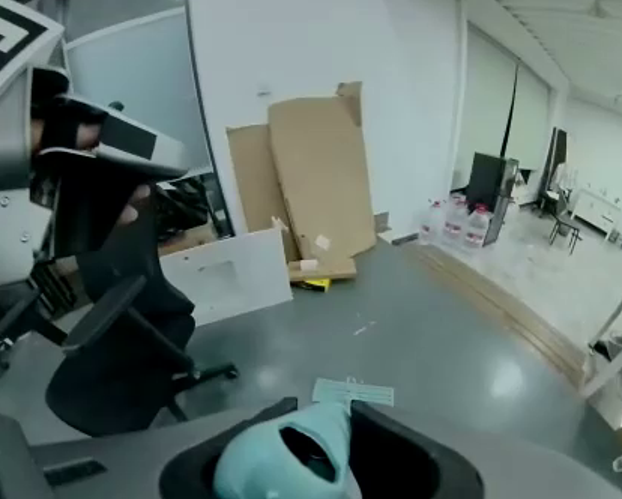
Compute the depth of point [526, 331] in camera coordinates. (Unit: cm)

115.7 centimeters.

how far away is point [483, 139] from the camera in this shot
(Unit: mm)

2605 millimeters.

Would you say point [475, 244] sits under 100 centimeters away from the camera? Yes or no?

No.

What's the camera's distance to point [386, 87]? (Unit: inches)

63.4 inches.

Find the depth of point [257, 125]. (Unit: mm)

1404 millimeters.

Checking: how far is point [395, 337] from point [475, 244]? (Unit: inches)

76.7 inches.

